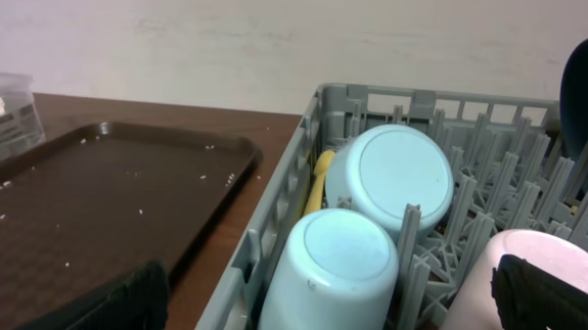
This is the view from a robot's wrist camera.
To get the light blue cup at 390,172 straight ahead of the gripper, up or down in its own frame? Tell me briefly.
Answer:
Move down.
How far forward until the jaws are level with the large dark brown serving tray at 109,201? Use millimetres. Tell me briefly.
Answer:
About 256 mm, forward only.
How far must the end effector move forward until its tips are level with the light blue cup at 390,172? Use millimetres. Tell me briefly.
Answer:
Looks like 184 mm.
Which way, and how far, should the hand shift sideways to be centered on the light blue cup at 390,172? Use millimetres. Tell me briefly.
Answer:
Close to 55 mm to the right.
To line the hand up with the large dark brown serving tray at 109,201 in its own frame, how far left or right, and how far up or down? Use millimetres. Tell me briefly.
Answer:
Shift 250 mm to the left and 127 mm down.
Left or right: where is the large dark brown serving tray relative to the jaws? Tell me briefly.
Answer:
That's left.
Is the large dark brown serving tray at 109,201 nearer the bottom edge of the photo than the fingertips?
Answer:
No.
